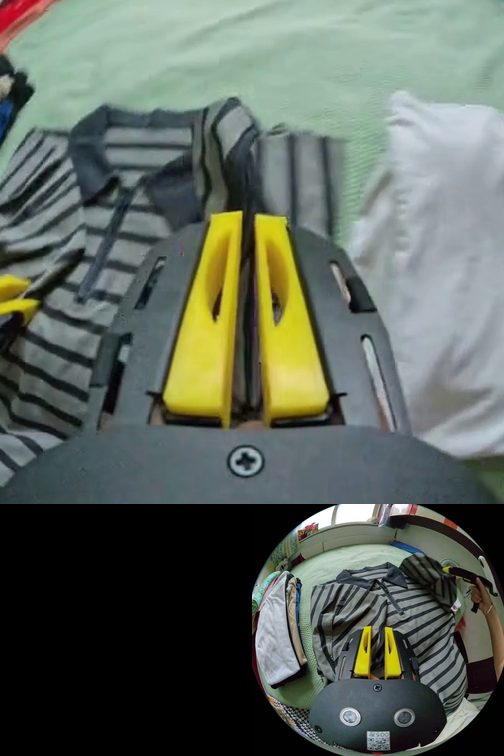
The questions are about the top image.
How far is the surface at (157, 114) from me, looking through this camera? around 0.382 m
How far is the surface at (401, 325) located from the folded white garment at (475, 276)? around 0.082 m
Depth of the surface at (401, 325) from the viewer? around 0.209 m
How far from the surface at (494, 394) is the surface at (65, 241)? around 0.462 m
